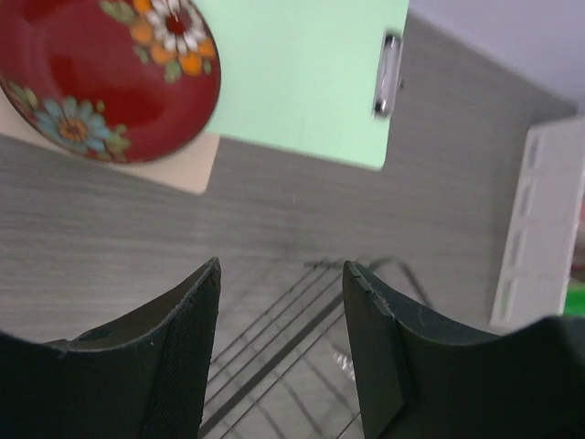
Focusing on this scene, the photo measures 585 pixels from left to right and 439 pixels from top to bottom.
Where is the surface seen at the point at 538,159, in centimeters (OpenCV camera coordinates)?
(38.0, -9.6, 55.0)

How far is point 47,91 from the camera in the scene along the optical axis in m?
0.259

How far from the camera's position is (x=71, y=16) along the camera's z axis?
0.869 ft

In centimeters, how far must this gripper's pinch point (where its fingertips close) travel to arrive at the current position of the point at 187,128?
20.0

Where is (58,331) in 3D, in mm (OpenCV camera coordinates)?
(-181, 85, 274)

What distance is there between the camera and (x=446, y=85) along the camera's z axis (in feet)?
1.593

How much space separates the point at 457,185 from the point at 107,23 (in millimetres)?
446

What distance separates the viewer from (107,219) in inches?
11.42

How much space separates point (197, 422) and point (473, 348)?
0.293 ft

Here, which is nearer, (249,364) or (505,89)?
(249,364)

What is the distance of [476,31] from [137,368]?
23.08 inches

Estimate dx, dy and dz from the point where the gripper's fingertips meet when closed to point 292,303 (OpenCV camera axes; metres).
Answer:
(0.002, 0.067, 0.224)

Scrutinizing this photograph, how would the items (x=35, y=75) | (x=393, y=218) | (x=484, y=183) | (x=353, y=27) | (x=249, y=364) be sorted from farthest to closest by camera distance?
(x=484, y=183) > (x=393, y=218) > (x=353, y=27) > (x=249, y=364) > (x=35, y=75)

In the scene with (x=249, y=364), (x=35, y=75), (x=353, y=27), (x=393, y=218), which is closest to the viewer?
(x=35, y=75)

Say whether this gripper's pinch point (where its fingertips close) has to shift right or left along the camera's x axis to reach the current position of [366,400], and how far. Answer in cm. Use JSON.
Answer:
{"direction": "right", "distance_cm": 2.5}

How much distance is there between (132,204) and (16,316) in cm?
11.6

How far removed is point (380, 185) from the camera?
0.430 metres

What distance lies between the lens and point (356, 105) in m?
0.405

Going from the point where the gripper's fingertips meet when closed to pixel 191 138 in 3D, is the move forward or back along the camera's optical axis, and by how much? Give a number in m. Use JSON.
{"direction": "forward", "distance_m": 0.153}

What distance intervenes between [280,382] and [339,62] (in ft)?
1.133

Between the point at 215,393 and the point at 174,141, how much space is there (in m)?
0.232

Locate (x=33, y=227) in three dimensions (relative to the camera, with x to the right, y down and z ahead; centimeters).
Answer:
(-19.5, 0.4, 26.6)

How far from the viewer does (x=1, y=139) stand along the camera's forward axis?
0.256 meters

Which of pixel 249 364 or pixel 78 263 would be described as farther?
pixel 249 364

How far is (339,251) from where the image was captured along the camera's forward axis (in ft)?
1.318

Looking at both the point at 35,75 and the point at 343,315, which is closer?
the point at 35,75

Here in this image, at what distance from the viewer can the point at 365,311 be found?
0.354 ft
